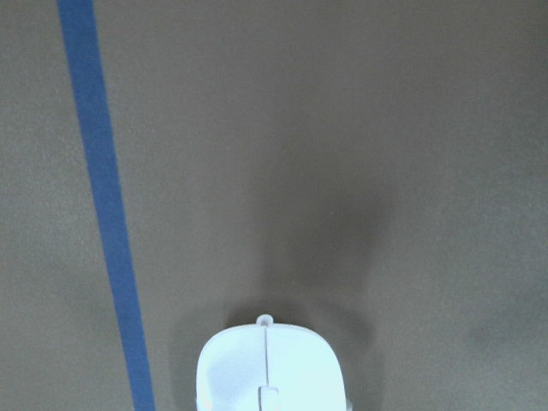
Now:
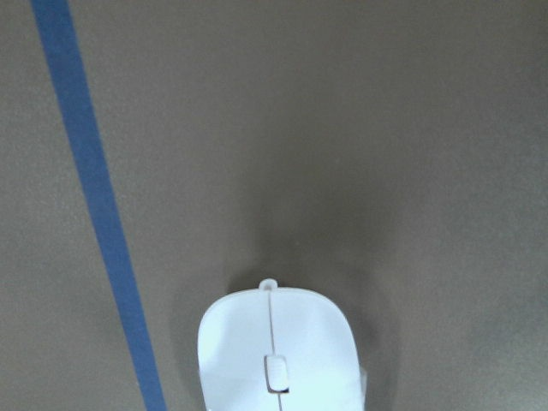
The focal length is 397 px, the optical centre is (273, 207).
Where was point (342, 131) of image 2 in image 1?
[341, 184]
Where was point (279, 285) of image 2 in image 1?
[275, 321]
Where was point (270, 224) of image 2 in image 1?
[270, 264]
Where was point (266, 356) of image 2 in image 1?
[260, 387]
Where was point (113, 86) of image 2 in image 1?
[135, 135]
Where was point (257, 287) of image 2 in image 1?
[254, 322]
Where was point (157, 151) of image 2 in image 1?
[171, 193]
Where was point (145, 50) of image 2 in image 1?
[167, 106]
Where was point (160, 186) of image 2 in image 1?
[171, 224]
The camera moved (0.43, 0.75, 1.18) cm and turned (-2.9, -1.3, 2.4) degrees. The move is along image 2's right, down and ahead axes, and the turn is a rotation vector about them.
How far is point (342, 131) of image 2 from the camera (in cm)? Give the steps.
Same point in image 1: (341, 184)
Lens distortion: small
With the camera's turn undone = (341, 184) rotated by (2.9, 1.3, -2.4) degrees = (349, 161)
Parallax in y = 161 - 131 = 30 px
Pixels from centre = 161 - 207 = -46 px
Depth = (focal length * move down - pixels from centre * move ahead) / parallax = (397 * 0.75 - (-46) * 1.18) / 30 = (297.75 - (-54.28)) / 30 = 352.03 / 30 = 11.7 cm
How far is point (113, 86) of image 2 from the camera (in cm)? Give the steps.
Same point in image 1: (135, 135)
Lens distortion: small
With the camera's turn undone = (135, 135) rotated by (2.9, 1.3, -2.4) degrees = (140, 120)
Parallax in y = 120 - 86 = 34 px
Pixels from centre = 120 - 207 = -87 px
Depth = (focal length * move down - pixels from centre * move ahead) / parallax = (397 * 0.75 - (-87) * 1.18) / 34 = (297.75 - (-102.66)) / 34 = 400.41 / 34 = 11.8 cm
